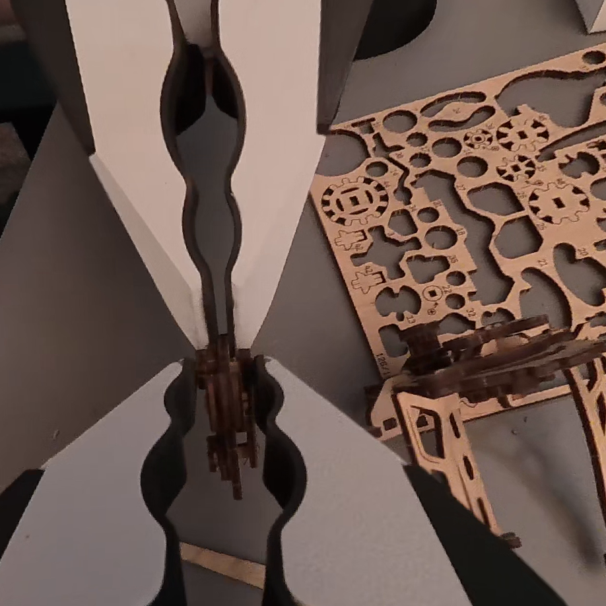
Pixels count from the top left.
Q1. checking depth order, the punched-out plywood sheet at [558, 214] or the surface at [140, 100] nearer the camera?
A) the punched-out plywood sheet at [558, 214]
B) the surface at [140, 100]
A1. B)

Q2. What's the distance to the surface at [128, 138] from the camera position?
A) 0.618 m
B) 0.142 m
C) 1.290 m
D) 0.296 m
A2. B)

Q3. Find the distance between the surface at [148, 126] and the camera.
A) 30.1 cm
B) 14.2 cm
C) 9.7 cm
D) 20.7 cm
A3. B)

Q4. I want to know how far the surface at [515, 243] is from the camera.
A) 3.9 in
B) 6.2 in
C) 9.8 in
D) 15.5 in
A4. C)

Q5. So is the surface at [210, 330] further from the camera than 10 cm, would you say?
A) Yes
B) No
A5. A)

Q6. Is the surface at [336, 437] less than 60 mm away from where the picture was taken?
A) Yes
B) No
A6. B)

